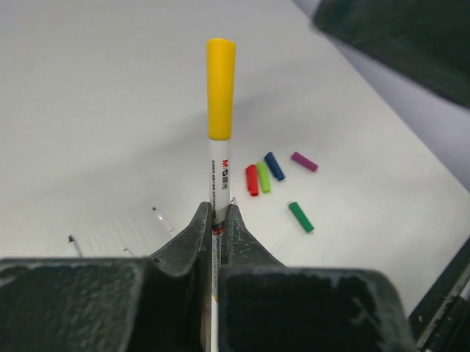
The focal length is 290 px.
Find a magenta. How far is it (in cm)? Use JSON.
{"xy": [297, 157], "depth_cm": 41.3}
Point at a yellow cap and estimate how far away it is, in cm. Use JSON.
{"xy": [221, 49], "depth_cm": 11.5}
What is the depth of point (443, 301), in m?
0.38
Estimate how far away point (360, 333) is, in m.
0.03
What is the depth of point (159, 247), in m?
0.28
